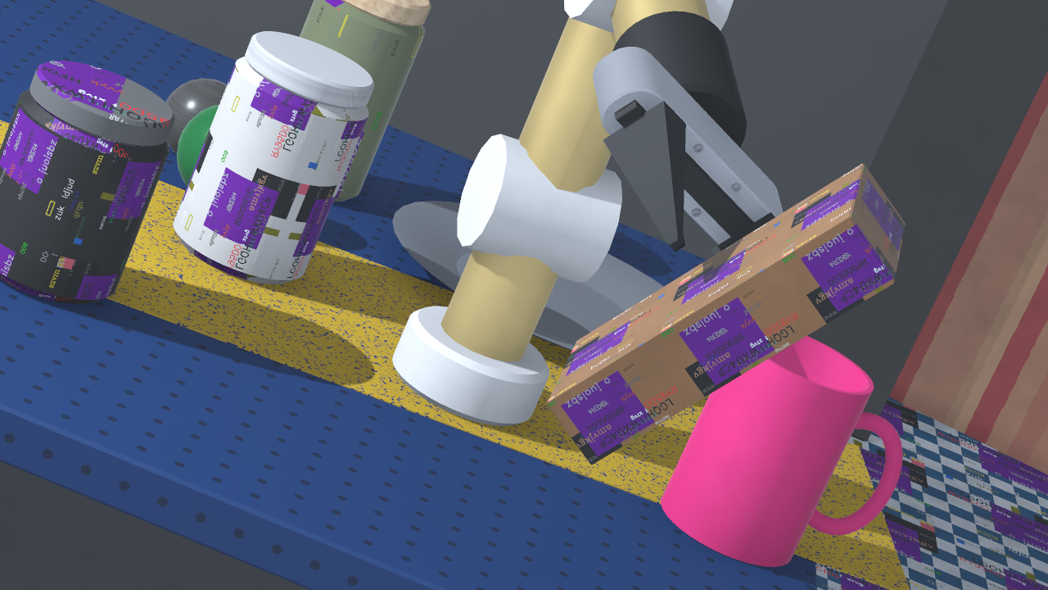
From this vantage point, how far off is the jar located at (274, 158)?
A. 3.58 metres B. 1.70 metres
B
What's the depth to the box located at (729, 314)?
A. 2.20 metres B. 1.32 metres
B
Give me the depth of the spot at pixel (268, 515).
A. 1.43 metres B. 2.85 metres C. 0.72 metres
A
